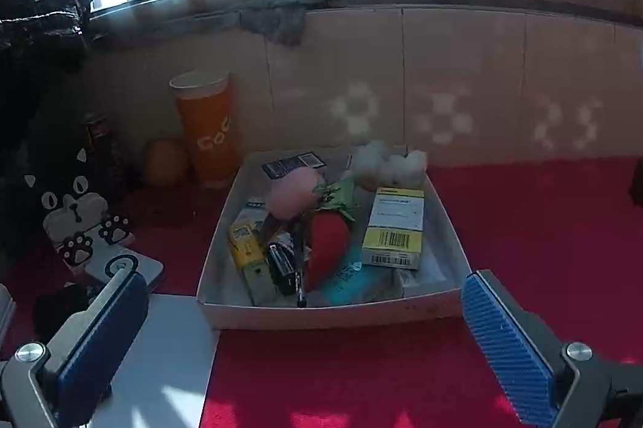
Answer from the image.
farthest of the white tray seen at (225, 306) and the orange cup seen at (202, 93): orange cup
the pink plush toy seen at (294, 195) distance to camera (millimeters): 423
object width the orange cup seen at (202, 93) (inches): 2.8
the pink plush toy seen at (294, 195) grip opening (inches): 1.9
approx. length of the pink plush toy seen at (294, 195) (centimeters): 7.4
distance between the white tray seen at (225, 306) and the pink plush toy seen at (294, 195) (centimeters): 15.8
